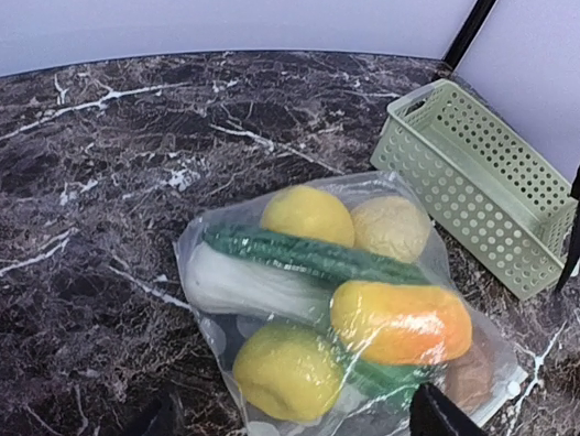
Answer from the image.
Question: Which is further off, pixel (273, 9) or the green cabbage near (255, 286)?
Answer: pixel (273, 9)

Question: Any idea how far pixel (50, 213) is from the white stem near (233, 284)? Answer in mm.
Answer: about 197mm

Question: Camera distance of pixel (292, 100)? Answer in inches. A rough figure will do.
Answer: about 20in

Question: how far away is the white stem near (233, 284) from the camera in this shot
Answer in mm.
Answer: about 250mm

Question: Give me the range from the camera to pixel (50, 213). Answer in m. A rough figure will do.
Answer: about 0.30m

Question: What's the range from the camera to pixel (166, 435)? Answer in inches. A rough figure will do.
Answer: about 3in

